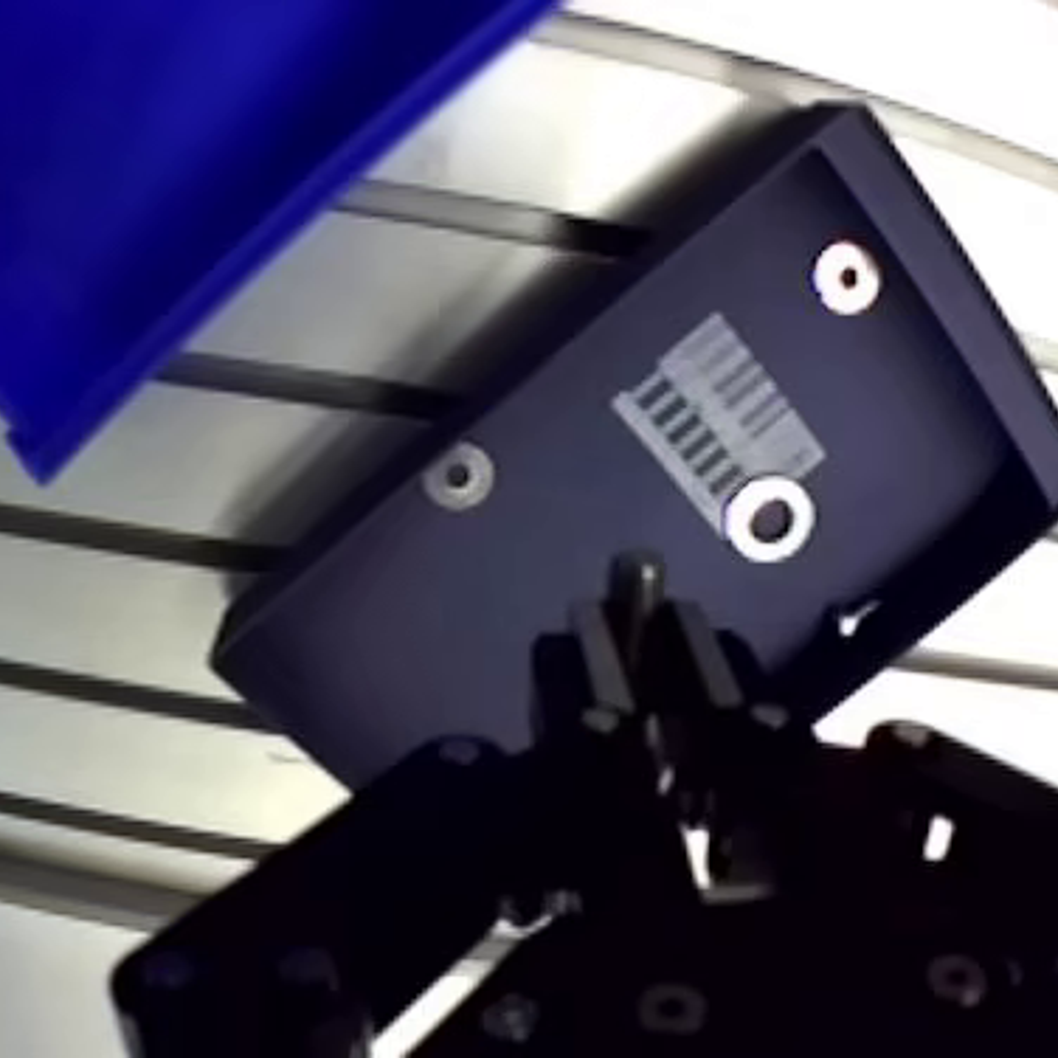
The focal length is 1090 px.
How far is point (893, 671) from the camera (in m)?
0.313
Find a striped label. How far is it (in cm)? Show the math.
Location: (710, 417)
Opposite edges: (669, 468), (773, 383)
Span in the image = √((773 - 669)² + (468 - 383)²) = 134 px
Physical span ≈ 3.5 cm
Distance from the camera = focal length × physical span / span in the image = 1090 × 3.5 / 134 = 28.5 cm
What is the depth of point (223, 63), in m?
0.239
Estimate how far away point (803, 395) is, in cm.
26.9
